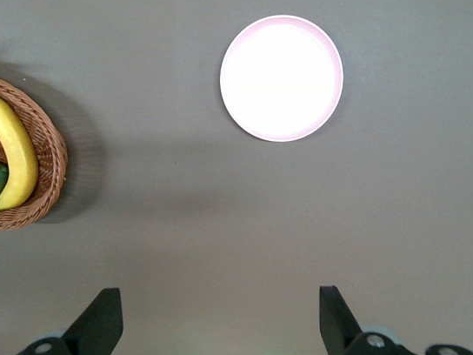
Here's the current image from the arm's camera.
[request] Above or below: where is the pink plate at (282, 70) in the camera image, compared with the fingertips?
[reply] above
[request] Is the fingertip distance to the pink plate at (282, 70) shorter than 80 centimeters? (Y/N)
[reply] Y
